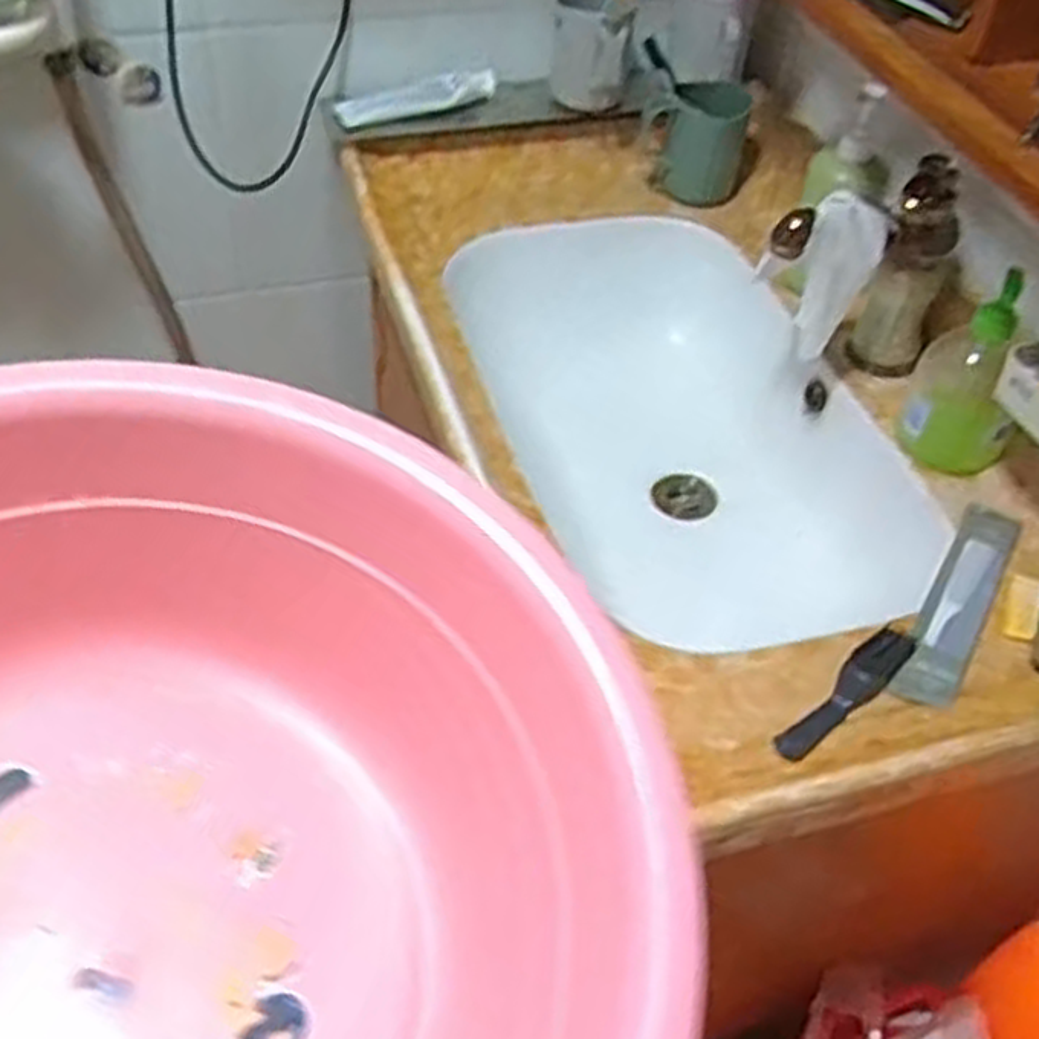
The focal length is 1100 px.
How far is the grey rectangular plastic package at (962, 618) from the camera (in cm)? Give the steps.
Edge pixels: (996, 511), (918, 704)
Actual size ≈ 15.6 cm
Size in the image = sqrt((996 - 918)^2 + (704 - 511)^2) = 208 px
Distance from the camera = focal length * actual size / size in the image = 1100 * 15.6 / 208 = 82.5 cm
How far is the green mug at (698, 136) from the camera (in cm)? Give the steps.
Edge pixels: (698, 81), (698, 207)
Actual size ≈ 13.5 cm
Size in the image = 207 - 81 = 126 px
Distance from the camera = focal length * actual size / size in the image = 1100 * 13.5 / 126 = 117.9 cm
